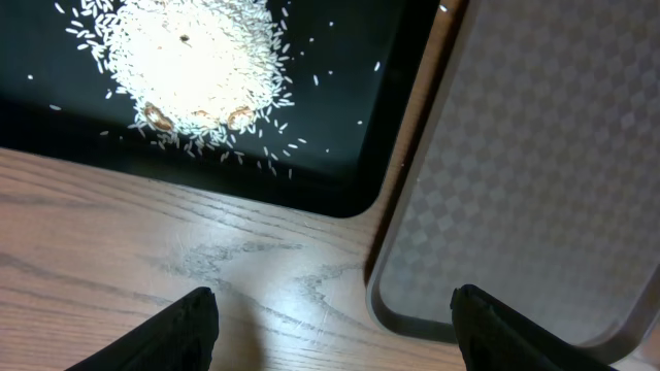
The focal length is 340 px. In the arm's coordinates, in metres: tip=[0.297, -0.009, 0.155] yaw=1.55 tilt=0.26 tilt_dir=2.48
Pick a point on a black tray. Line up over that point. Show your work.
Black tray: at (378, 31)
Spot straight below the gripper: (297, 178)
Gap right in the image ≈ 0.058 m
Gap up in the image ≈ 0.103 m
Image right, in the arm's axes = (cos(yaw), sin(yaw)) = (cos(1.55), sin(1.55)) = (0.021, 1.000)
Image up, in the arm's axes = (-sin(yaw), cos(yaw)) = (-1.000, 0.021)
Move = gap right × image right + gap up × image up = 0.058 × (0.021, 1.000) + 0.103 × (-1.000, 0.021) = (-0.102, 0.060) m
Target = tip + move = (0.297, -0.009) + (-0.102, 0.060) = (0.195, 0.051) m
Length of the move = √((-0.102)² + 0.060²) = 0.118 m
Already lined up (within 0.02 m)? 0.118 ≥ 0.02, so no
